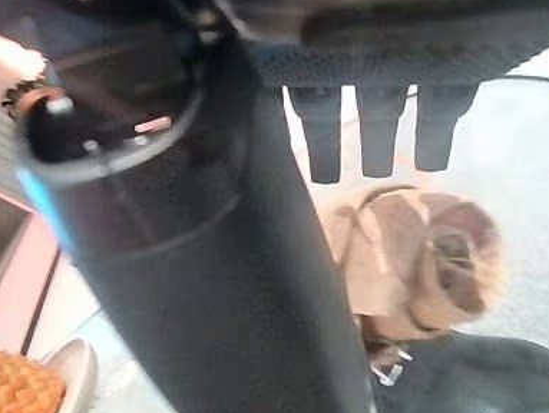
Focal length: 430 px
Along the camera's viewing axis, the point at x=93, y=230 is 6.8 centimetres out.
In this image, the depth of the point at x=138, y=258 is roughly 7.0 centimetres.
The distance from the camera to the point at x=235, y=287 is 7.4 centimetres.
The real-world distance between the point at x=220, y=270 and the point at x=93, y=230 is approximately 1.9 centimetres.
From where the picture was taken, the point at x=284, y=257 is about 7.7 centimetres away.
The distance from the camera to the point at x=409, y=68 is 6.9 centimetres.
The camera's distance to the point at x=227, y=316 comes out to 7.5 centimetres.
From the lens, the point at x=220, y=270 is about 7.2 centimetres away.
